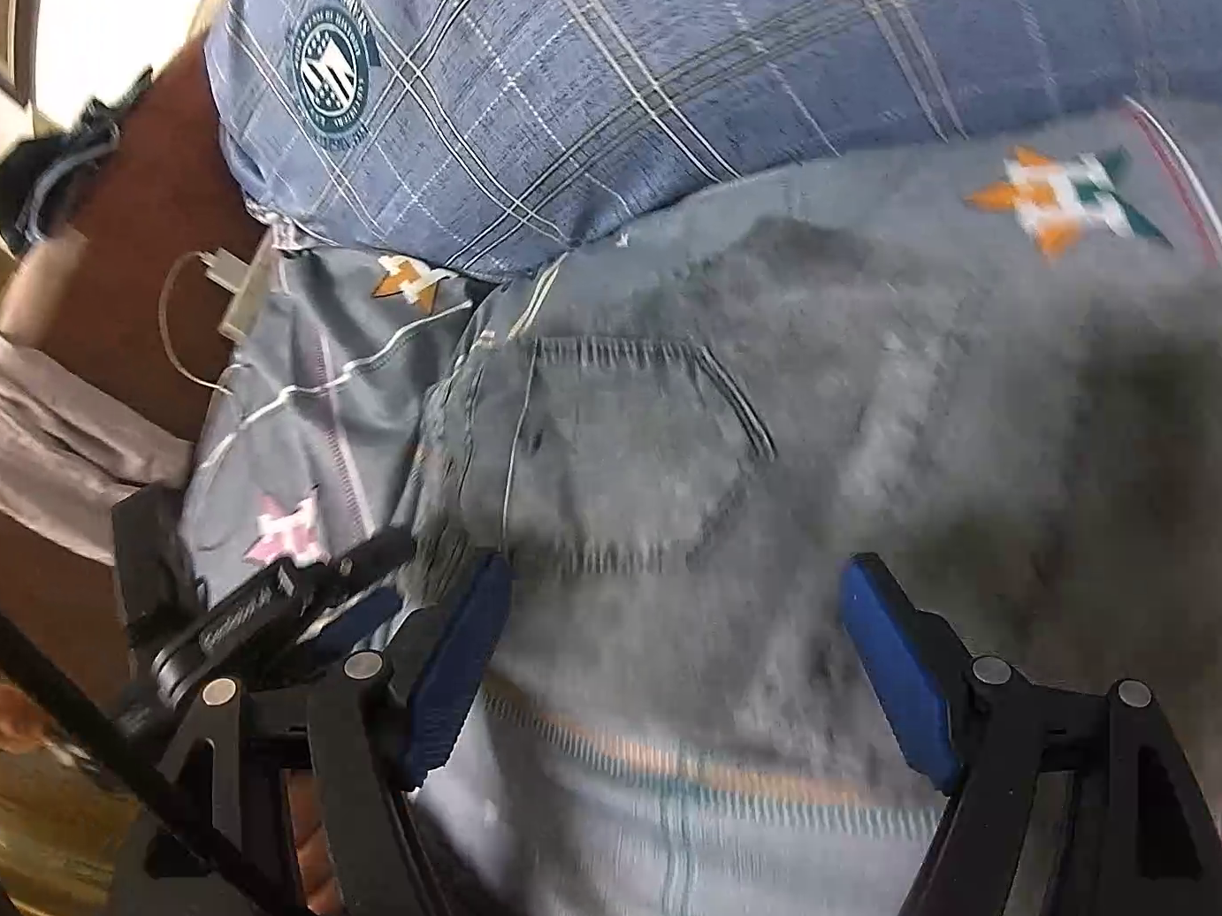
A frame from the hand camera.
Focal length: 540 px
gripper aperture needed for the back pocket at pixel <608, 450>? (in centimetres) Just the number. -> 11.0
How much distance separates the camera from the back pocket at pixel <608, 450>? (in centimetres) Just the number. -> 25.4
